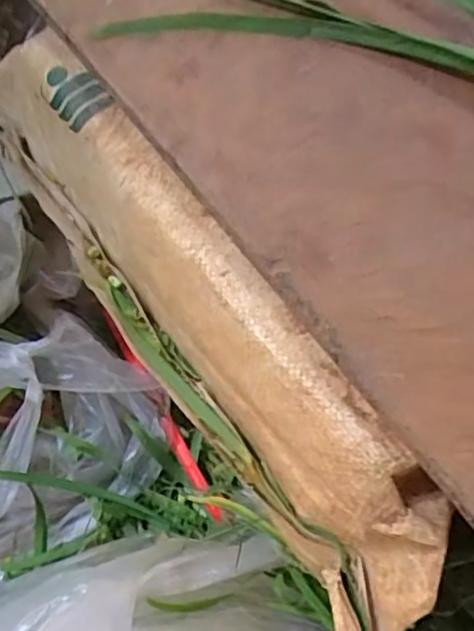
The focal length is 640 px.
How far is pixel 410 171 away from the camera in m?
0.318

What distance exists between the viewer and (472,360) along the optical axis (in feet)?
0.885

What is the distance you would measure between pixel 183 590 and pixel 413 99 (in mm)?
313

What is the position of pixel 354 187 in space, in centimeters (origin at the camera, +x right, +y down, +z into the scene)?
(5.7, -6.2, 31.7)

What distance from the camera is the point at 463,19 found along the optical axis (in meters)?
0.351

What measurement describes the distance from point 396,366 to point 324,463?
5.2 centimetres

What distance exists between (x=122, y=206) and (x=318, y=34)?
14.6cm

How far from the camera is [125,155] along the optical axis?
349 millimetres

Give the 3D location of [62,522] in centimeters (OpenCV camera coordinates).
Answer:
(-16.2, 19.3, 58.2)

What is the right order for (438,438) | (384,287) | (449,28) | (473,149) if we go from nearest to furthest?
1. (438,438)
2. (384,287)
3. (473,149)
4. (449,28)

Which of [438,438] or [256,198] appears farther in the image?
[256,198]

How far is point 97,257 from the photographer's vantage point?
0.420 meters

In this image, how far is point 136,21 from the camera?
370 mm

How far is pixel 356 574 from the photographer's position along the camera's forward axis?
307 millimetres

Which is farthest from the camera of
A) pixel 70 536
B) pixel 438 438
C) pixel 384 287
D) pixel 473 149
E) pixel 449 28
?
pixel 70 536

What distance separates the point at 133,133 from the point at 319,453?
0.200 metres

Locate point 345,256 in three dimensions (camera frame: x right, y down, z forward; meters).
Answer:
(0.050, -0.027, 0.297)

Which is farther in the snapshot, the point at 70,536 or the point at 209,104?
the point at 70,536

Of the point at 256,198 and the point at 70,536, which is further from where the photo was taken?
the point at 70,536

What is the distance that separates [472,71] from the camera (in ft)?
1.101

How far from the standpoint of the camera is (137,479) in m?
0.578

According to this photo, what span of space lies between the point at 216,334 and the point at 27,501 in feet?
1.221

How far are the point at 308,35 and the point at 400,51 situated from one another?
0.174 feet
